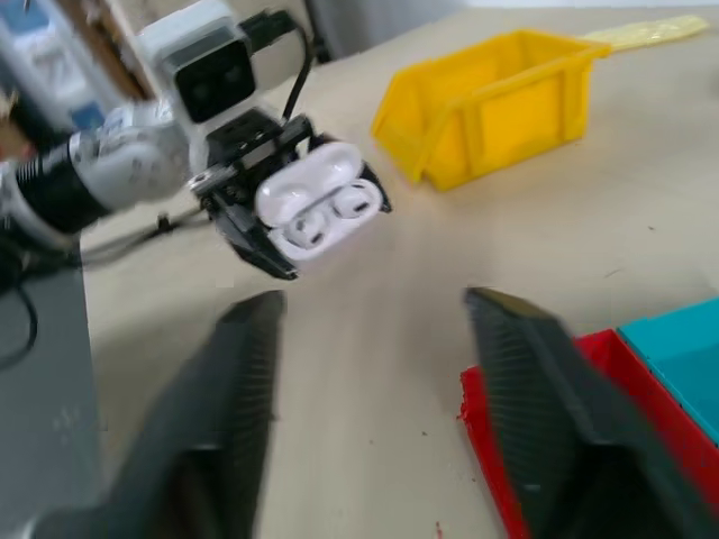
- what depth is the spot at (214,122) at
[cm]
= 24.8
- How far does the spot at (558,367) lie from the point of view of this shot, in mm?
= 67
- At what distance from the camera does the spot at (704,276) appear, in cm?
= 24.3
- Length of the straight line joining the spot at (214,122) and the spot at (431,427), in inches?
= 8.0
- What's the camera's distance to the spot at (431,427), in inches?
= 8.8
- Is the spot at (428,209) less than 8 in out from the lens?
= no
